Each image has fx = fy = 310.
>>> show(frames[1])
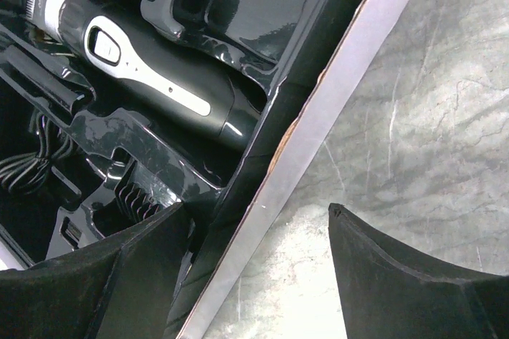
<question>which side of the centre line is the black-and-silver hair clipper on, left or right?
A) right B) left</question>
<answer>B)</answer>
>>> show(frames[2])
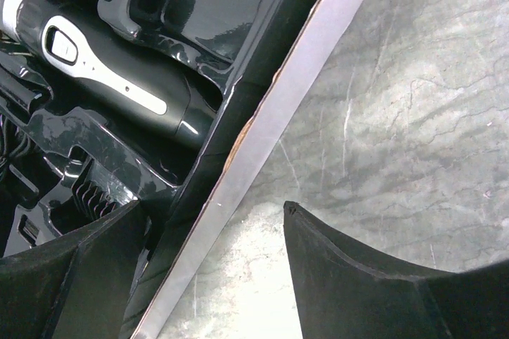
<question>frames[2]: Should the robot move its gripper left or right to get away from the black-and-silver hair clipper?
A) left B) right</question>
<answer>B)</answer>
